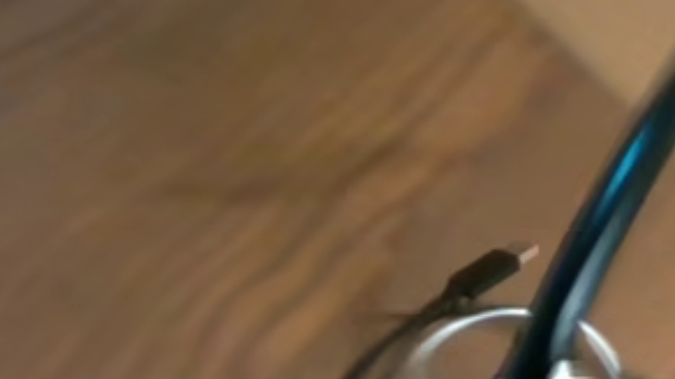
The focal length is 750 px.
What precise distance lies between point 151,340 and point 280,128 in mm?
132

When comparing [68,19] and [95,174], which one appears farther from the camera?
[68,19]

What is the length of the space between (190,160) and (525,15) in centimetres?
22.6

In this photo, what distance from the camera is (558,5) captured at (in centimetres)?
44.8

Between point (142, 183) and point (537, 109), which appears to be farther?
point (537, 109)

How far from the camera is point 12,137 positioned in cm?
42.3

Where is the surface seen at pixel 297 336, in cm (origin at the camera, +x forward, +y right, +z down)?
(39.8, -1.9, 7.6)

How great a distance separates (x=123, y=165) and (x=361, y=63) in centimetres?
14.4

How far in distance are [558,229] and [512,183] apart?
1.53 inches

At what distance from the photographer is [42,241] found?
405 millimetres

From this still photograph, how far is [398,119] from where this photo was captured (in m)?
0.45

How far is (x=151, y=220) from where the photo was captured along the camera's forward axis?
413 millimetres

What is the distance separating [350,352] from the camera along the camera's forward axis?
1.301 feet

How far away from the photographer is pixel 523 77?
0.46 metres

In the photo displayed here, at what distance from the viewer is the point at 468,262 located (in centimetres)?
41.8

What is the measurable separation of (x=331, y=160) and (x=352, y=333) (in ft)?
0.32

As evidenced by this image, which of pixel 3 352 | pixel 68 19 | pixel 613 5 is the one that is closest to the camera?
pixel 3 352

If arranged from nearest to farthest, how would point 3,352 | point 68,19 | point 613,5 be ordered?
point 3,352
point 613,5
point 68,19

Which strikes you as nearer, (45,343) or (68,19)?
(45,343)

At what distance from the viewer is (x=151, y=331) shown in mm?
394

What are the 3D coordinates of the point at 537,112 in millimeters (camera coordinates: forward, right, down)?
(455, 125, -49)

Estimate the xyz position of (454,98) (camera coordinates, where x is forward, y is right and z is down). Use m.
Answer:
(0.454, 0.072, -0.056)

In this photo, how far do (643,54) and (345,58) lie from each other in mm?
177
